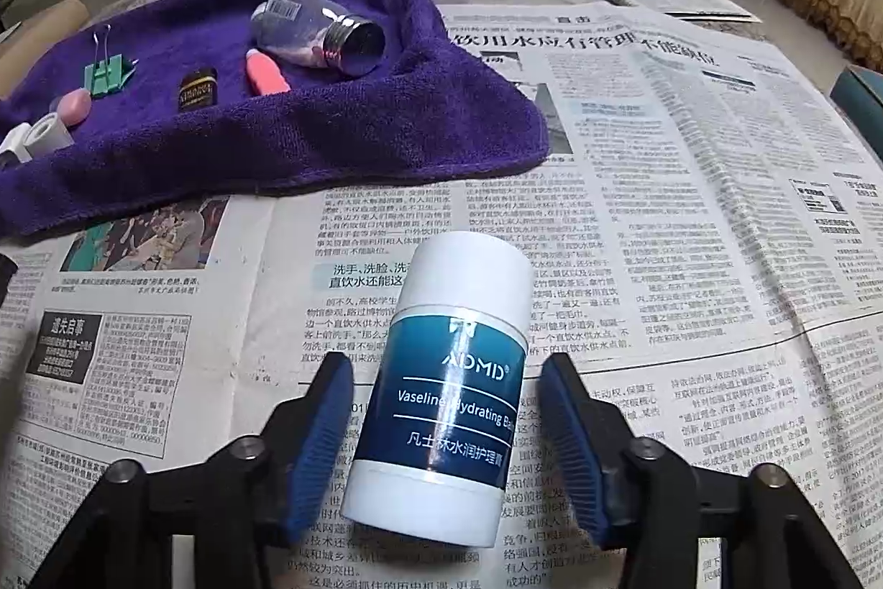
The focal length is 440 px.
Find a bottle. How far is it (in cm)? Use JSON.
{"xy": [431, 459], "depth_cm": 8.2}
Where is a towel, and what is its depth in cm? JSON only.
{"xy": [431, 115], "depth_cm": 16.0}
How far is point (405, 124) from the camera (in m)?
0.159
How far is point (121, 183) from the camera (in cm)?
15.5
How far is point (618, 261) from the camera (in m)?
0.150
